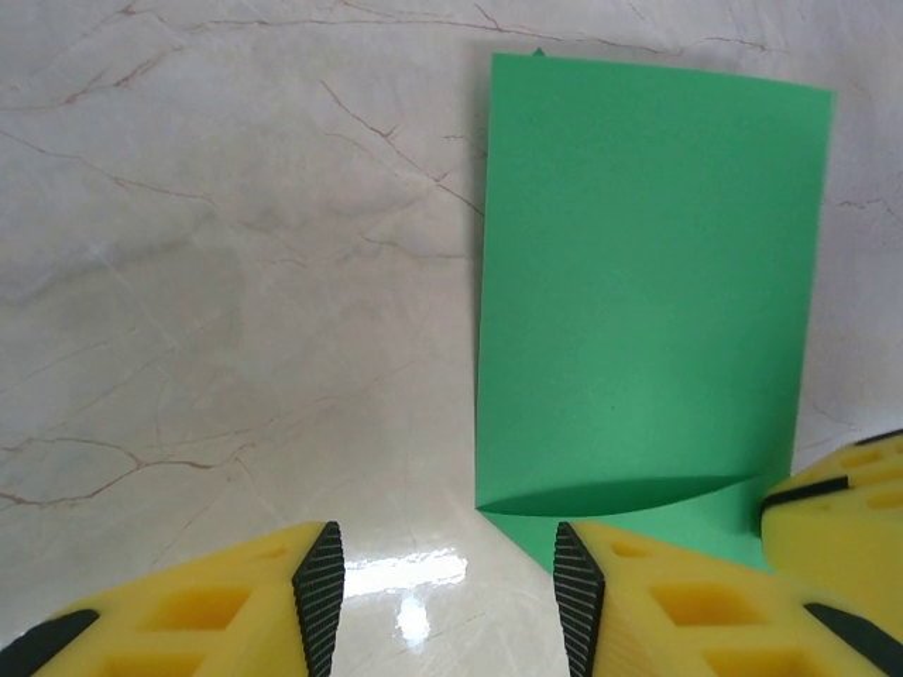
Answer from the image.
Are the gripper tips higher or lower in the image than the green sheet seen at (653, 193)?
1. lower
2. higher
1
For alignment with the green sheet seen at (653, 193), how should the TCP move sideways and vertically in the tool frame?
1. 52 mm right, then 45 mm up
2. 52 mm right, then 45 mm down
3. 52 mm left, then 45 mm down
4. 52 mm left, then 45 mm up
1
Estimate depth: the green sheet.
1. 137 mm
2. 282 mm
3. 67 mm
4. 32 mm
1
